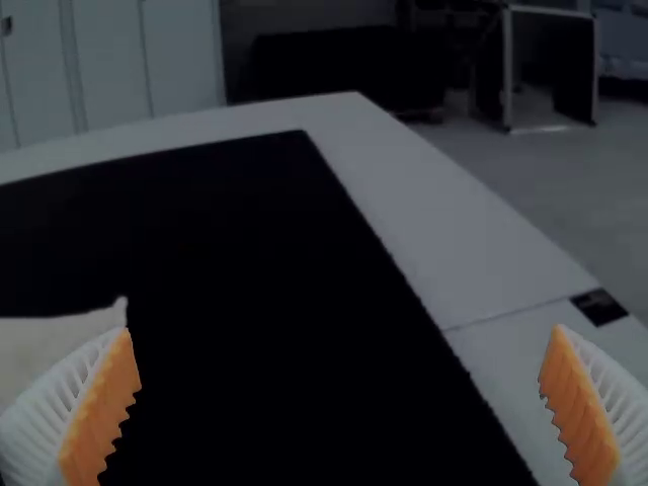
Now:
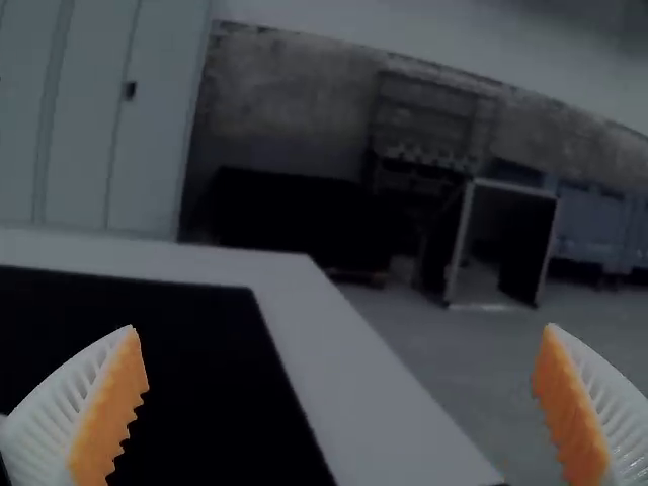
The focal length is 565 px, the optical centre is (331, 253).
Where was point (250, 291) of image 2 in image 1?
[304, 133]
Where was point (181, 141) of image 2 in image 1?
[211, 21]
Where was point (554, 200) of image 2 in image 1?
[591, 20]
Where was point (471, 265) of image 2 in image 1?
[523, 90]
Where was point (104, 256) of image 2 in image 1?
[148, 136]
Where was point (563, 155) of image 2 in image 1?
out of view
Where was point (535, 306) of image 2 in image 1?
[593, 124]
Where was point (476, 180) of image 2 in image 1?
[511, 7]
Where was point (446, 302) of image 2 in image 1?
[506, 128]
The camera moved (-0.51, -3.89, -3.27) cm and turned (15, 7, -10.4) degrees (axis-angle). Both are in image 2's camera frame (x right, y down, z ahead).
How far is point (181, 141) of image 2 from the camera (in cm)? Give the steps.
In image 1: (211, 21)
Lens distortion: too large to triangulate
Depth ≈ 335.2 cm
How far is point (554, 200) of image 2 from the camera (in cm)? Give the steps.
In image 1: (591, 20)
Lens distortion: too large to triangulate
Depth ≈ 366.6 cm
